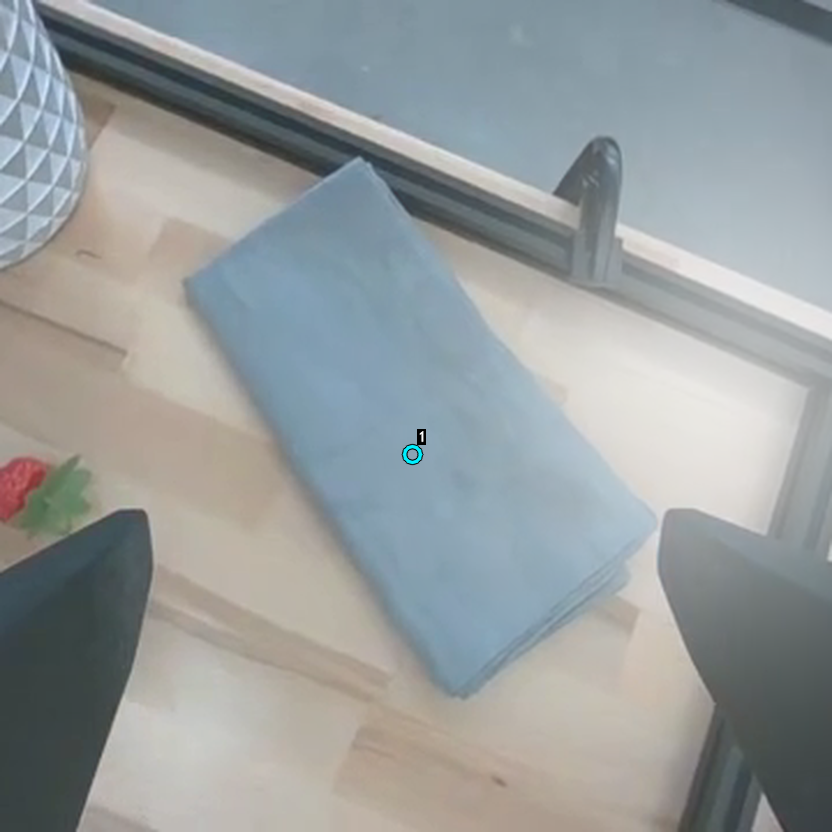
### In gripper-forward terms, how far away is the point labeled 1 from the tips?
Approximately 238 millimeters.

